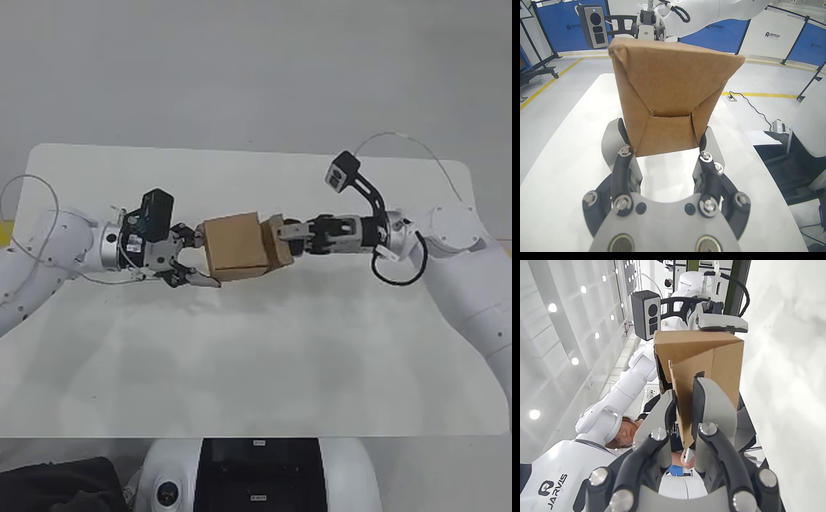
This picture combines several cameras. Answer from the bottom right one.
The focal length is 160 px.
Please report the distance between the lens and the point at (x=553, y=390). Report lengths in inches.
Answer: 167.0
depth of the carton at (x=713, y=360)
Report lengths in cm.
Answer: 14.6
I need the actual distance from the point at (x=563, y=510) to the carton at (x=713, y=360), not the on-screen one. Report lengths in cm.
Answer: 43.9
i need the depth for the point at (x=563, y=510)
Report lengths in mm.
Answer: 339
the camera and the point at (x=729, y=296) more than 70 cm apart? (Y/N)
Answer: Y
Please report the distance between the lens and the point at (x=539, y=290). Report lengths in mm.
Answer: 3842
